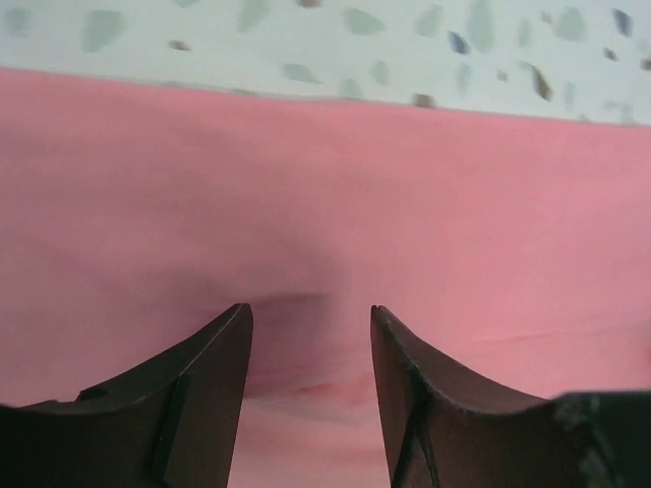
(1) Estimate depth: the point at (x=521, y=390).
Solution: about 23.6 cm
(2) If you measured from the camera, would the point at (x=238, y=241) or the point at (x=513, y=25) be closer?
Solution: the point at (x=238, y=241)
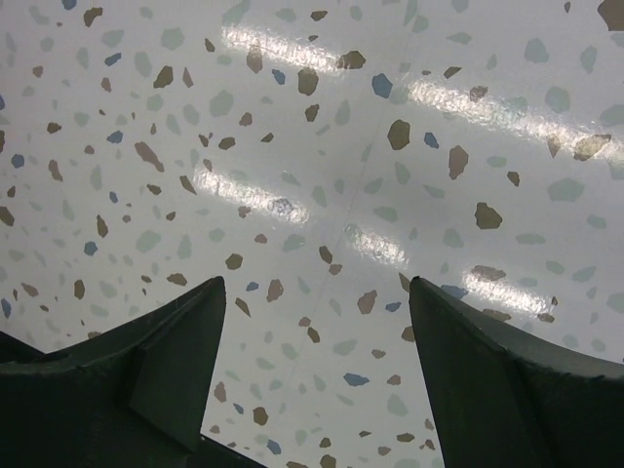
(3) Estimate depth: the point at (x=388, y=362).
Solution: about 28.9 cm
